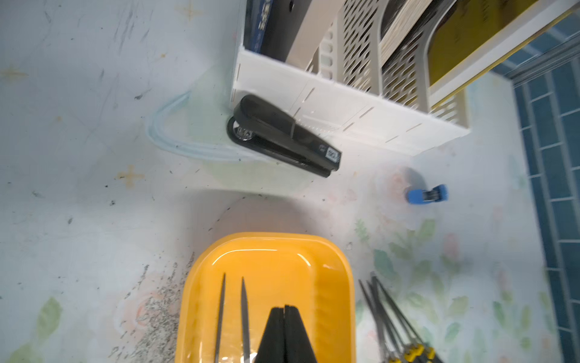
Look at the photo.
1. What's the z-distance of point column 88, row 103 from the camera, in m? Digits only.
0.215
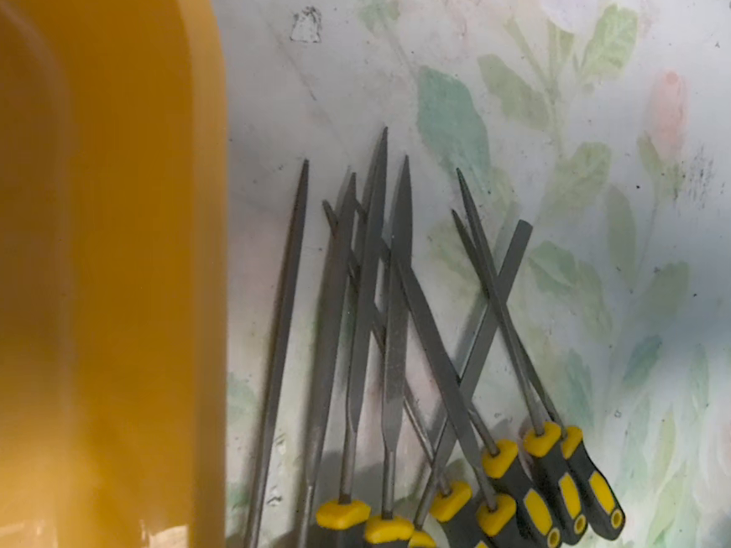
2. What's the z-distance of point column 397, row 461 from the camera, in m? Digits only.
0.215
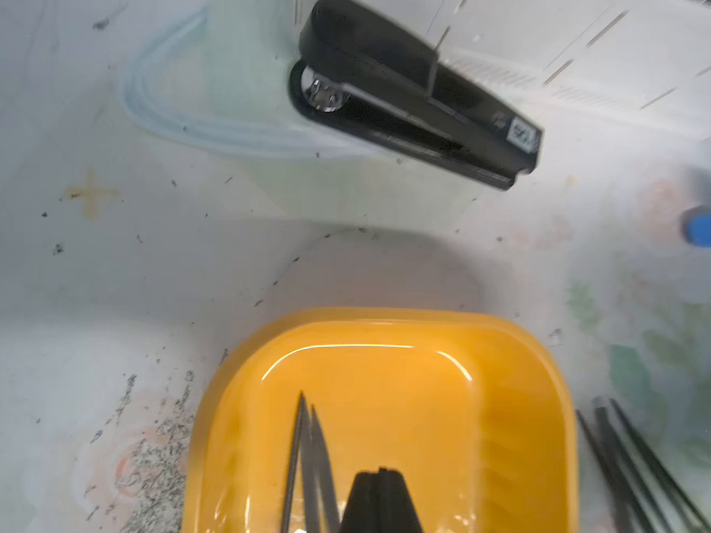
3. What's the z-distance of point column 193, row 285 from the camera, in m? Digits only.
0.203
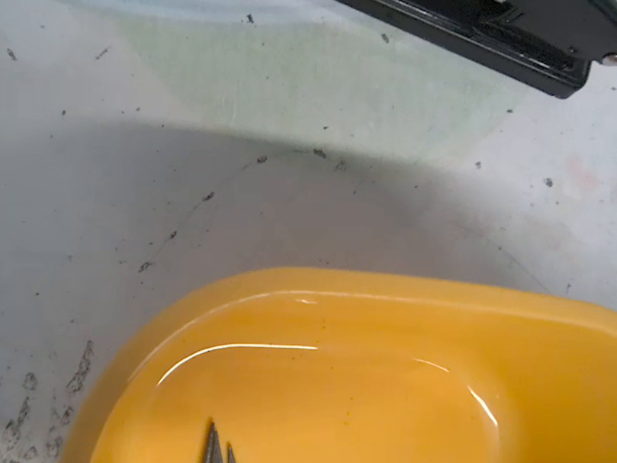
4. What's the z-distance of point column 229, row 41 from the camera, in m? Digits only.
0.179
